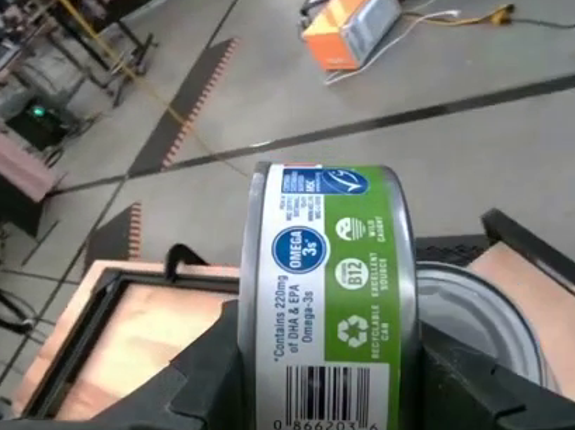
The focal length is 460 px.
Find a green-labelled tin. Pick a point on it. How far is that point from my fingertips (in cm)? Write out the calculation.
Where the fingertips would meet: at (320, 325), depth: about 10.9 cm
Green-labelled tin: at (329, 332), depth: about 8.3 cm
Ahead = object depth - fingertip depth = 8.3 - 10.9 = -2.6 cm
Right of the fingertips: about -0.1 cm
Down from the fingertips: about -0.3 cm
Total distance = sqrt(ahead^2 + right^2 + down^2) = sqrt((-2.6)^2 + (-0.1)^2 + (-0.3)^2) = 2.6 cm
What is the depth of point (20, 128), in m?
4.671
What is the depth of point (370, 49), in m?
2.512
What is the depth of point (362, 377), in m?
0.083
